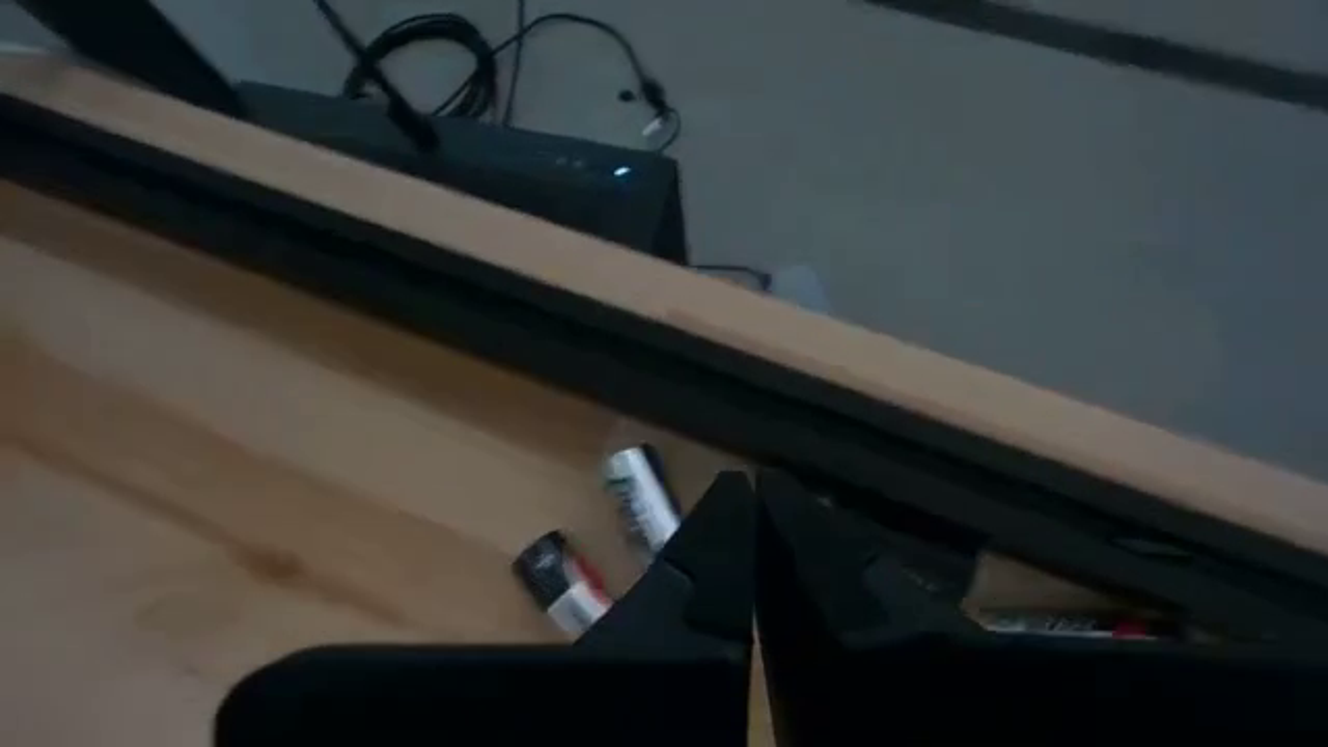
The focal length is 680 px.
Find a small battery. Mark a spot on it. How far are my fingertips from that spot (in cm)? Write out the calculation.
Where the fingertips would meet: pixel (733, 490), depth ≈ 10.9 cm
Small battery: pixel (561, 579), depth ≈ 14.6 cm
Ahead = object depth - fingertip depth = 14.6 - 10.9 = 3.7 cm
Right of the fingertips ≈ -3.4 cm
Down from the fingertips ≈ 2.5 cm
Total distance = sqrt(ahead^2 + right^2 + down^2) = sqrt(3.7^2 + (-3.4)^2 + 2.5^2) = 5.6 cm
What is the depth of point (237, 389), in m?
0.179
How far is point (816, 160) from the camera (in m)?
1.137
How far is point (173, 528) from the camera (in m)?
0.169
